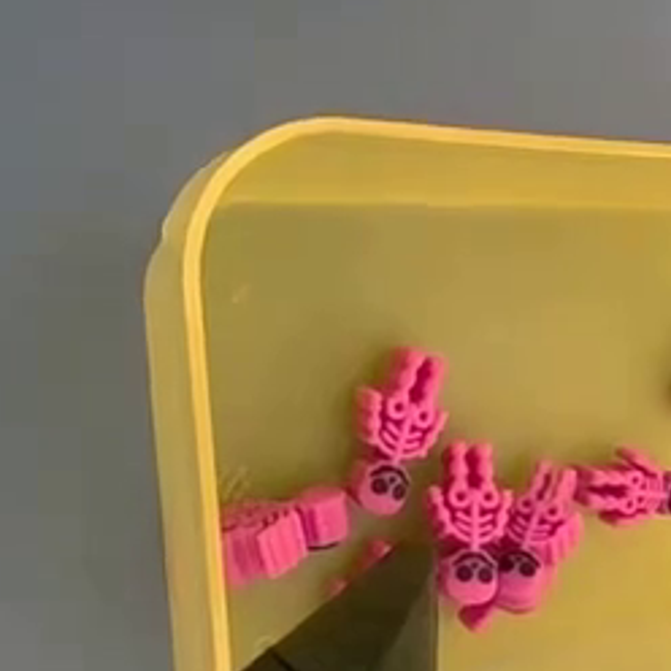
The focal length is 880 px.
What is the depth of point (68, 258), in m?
0.153
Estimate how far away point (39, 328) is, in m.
0.153
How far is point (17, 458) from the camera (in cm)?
15.5
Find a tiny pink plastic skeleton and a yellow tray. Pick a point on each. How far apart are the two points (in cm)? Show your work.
Tiny pink plastic skeleton: pixel (466, 501), depth ≈ 18.7 cm
Yellow tray: pixel (553, 258), depth ≈ 20.2 cm
Offset in the image plane ≈ 5.8 cm
Depth offset = 20.2 − 18.7 = 1.5 cm
Total distance = √(offset in the image plane² + depth offset²) = √(5.8² + 1.5²) = 6.0 cm
